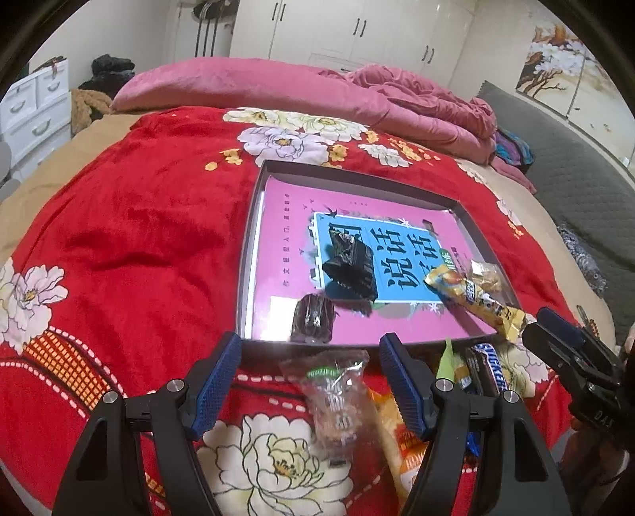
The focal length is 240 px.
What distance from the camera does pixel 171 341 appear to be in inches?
5.66

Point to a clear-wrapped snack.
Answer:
[337,401]

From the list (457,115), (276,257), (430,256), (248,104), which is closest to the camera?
(276,257)

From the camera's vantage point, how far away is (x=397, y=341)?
10.3cm

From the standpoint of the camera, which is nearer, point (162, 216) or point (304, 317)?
point (304, 317)

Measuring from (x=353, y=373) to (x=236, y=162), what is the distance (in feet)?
0.983

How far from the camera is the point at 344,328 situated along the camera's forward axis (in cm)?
18.8

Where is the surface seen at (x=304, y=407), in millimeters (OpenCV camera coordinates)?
(-6, 89, 144)

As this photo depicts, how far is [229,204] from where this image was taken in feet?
0.796

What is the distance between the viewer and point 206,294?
0.180 m

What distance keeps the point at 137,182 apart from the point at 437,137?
0.817 m

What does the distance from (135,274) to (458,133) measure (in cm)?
97.3

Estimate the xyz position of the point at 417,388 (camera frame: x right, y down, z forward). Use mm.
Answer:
(36, 40, 73)

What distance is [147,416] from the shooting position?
0.190ft

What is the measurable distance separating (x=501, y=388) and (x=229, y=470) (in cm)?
20.1

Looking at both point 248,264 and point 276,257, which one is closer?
point 248,264

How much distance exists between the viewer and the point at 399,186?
0.315 meters

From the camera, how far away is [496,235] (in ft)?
1.117
